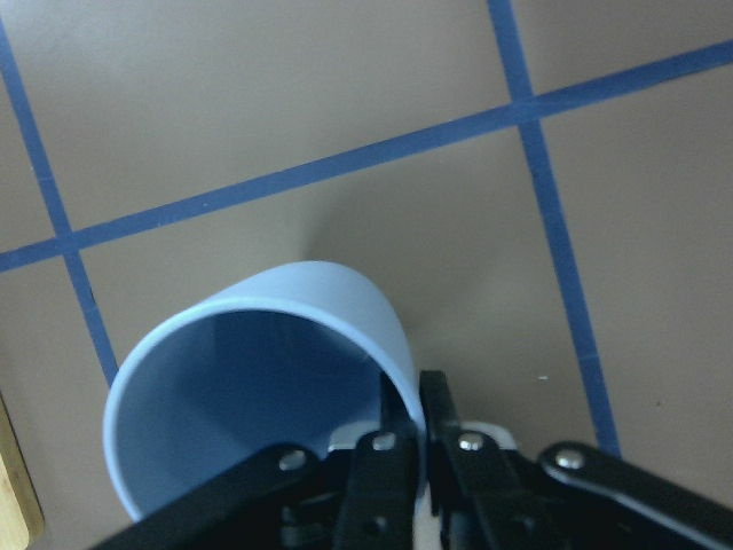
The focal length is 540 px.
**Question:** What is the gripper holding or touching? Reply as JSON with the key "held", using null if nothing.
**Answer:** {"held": "cup"}

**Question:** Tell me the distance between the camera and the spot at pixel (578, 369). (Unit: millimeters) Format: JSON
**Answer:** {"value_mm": 253}

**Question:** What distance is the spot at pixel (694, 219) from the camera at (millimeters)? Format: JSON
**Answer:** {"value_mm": 235}

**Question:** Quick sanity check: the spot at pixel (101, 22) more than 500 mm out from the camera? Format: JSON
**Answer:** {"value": false}

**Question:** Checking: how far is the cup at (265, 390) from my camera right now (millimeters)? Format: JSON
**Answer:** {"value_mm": 211}

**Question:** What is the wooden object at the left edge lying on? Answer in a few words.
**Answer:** the tiled surface

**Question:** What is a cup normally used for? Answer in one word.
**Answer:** drinking

